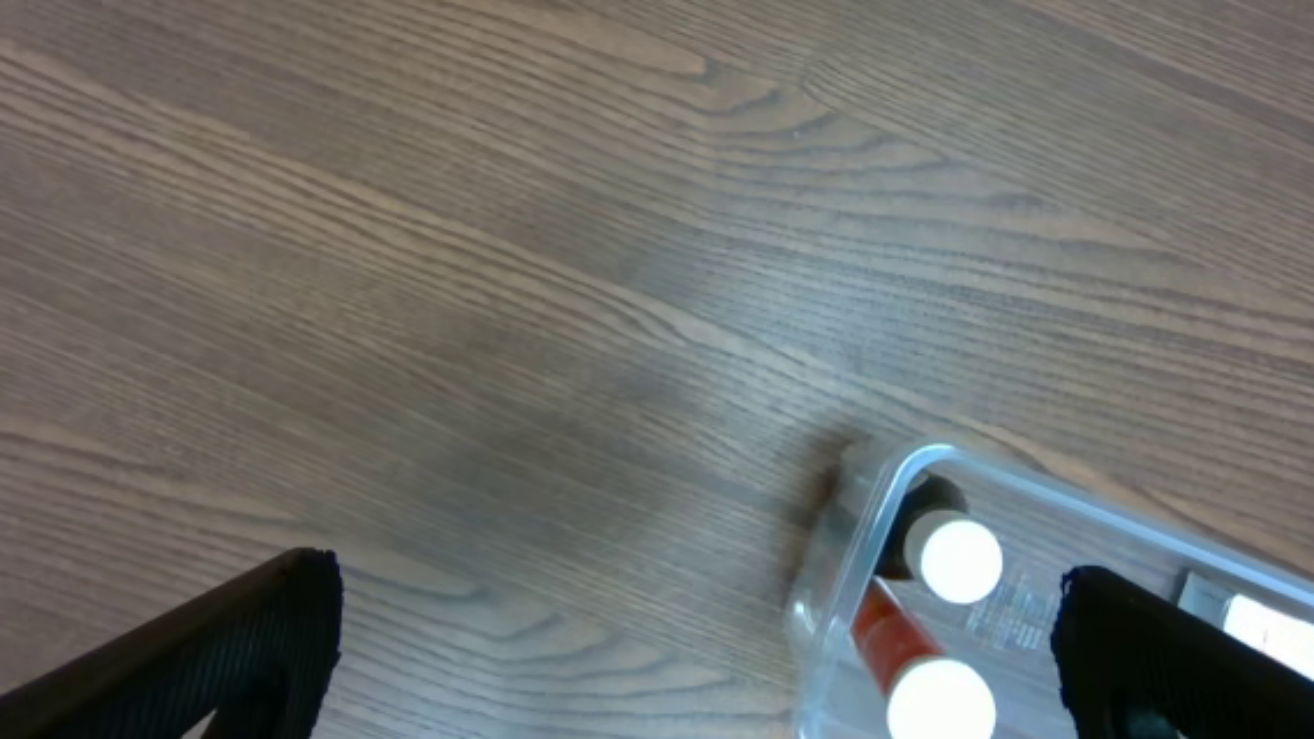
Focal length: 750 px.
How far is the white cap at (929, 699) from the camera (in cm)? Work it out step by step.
True size ≈ 3.4 cm
Edges: (887, 699), (994, 699)
Size in the image = 994 - 887 = 107 px
Depth = focal length · true size / size in the image = 750 · 3.4 / 107 = 23.8 cm
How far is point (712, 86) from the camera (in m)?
0.376
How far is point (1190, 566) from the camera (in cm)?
38.7
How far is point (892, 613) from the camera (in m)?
0.293
